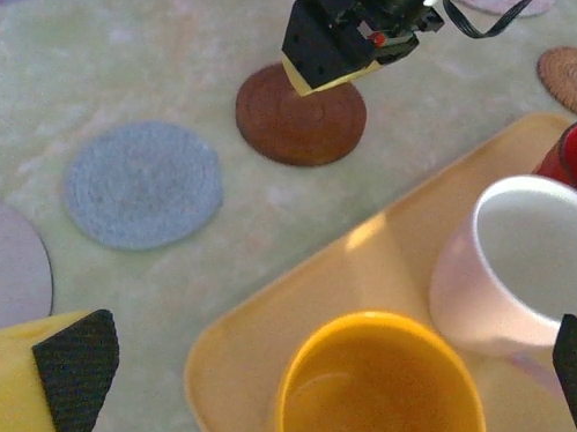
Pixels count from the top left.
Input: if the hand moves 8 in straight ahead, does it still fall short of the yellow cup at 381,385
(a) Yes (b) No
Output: b
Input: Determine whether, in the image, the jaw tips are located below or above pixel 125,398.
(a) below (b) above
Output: b
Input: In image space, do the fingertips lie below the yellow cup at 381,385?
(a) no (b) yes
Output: a
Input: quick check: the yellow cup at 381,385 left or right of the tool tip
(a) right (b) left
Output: a
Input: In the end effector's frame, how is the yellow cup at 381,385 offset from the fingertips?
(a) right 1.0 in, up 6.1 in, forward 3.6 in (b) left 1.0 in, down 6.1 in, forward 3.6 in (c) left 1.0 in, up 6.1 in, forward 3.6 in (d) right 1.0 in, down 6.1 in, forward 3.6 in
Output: d
